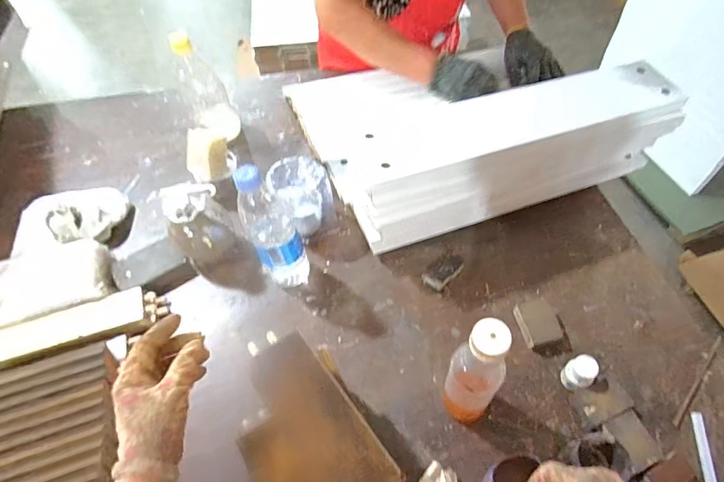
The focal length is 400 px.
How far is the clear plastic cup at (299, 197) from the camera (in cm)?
69.0
